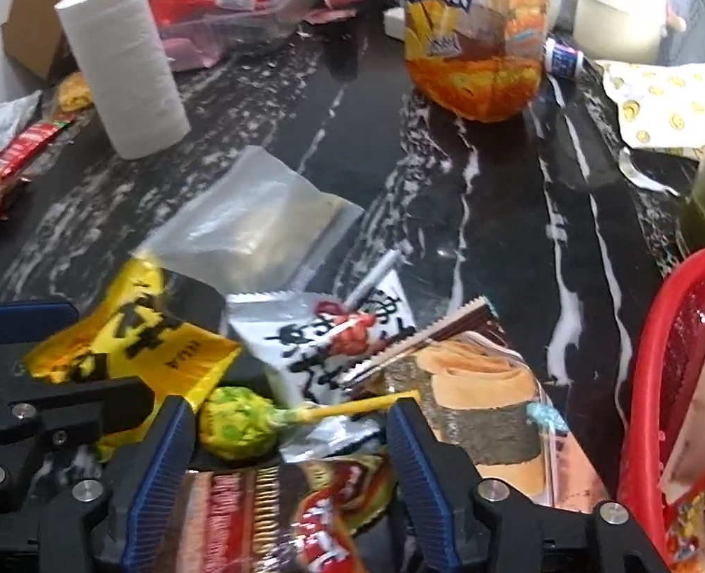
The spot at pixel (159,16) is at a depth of 34.6 centimeters.
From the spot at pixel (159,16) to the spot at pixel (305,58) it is 16.4 centimeters.
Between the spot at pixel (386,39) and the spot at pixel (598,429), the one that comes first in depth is the spot at pixel (598,429).
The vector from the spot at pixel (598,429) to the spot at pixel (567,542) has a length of 9.8 centimeters.
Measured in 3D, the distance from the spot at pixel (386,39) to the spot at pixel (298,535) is 42.9 centimeters.
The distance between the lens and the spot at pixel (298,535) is 9.0 centimeters.
